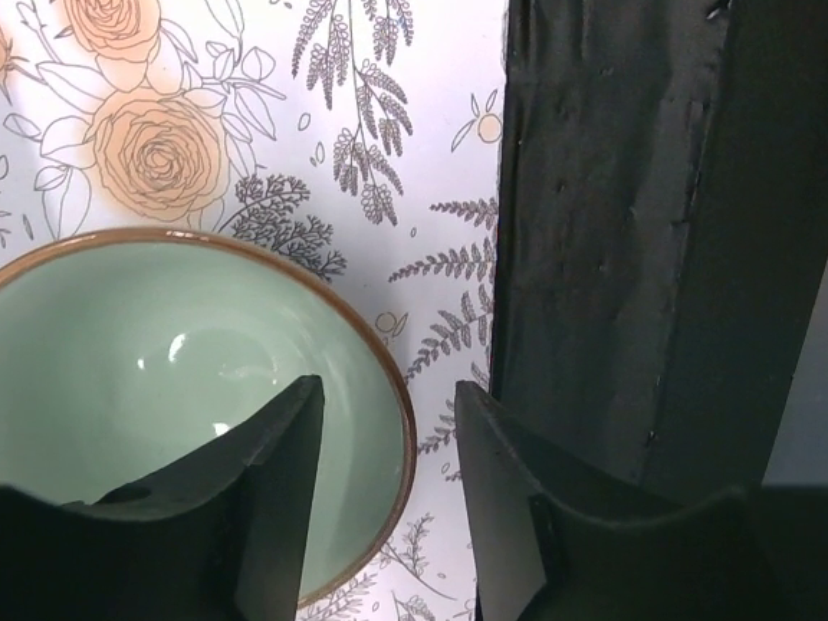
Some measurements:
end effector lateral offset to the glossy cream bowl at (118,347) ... Left 79 mm.
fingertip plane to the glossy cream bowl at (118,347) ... 18 mm.
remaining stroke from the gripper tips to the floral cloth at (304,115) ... 77 mm.
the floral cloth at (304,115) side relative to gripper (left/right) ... Left.
